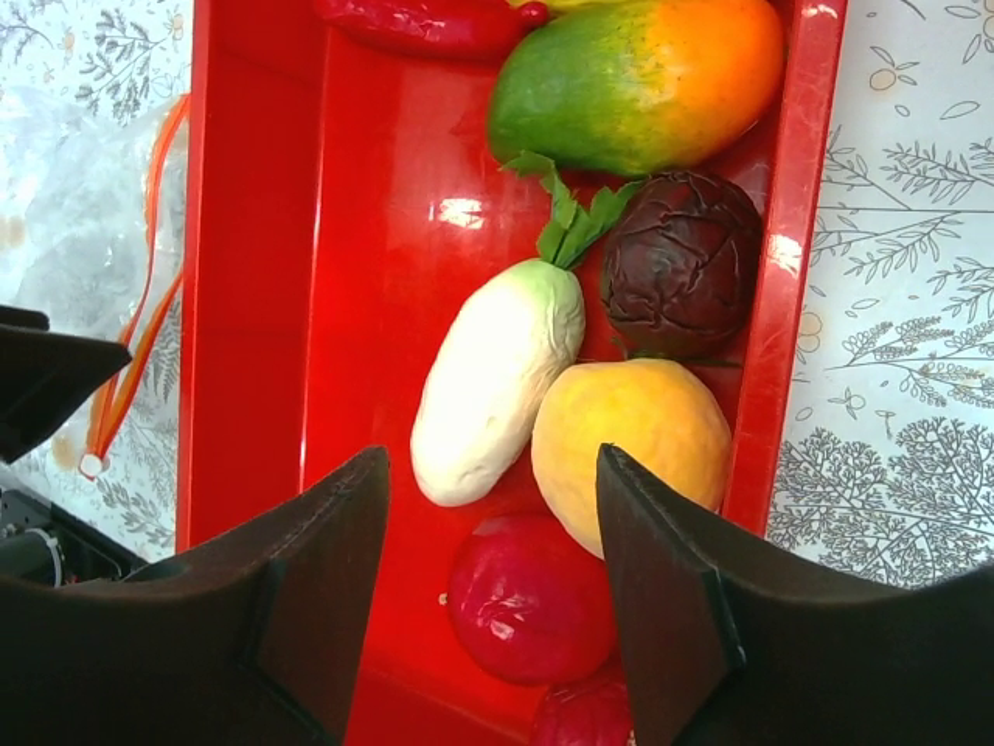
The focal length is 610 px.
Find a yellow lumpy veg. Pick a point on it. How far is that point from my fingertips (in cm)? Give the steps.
Where the fingertips would meet: at (491, 458), depth ≈ 14.9 cm
Yellow lumpy veg: at (646, 407), depth ≈ 21.4 cm
Forward = object depth - fingertip depth = 21.4 - 14.9 = 6.5 cm
Right of the fingertips ≈ 5.4 cm
Down from the fingertips ≈ -0.9 cm
Distance = sqrt(forward^2 + right^2 + down^2) = sqrt(6.5^2 + 5.4^2 + (-0.9)^2) = 8.5 cm
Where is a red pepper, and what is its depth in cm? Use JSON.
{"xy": [443, 30], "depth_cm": 28.7}
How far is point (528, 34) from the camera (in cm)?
24.7
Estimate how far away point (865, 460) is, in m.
0.244
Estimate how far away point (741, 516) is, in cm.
19.5
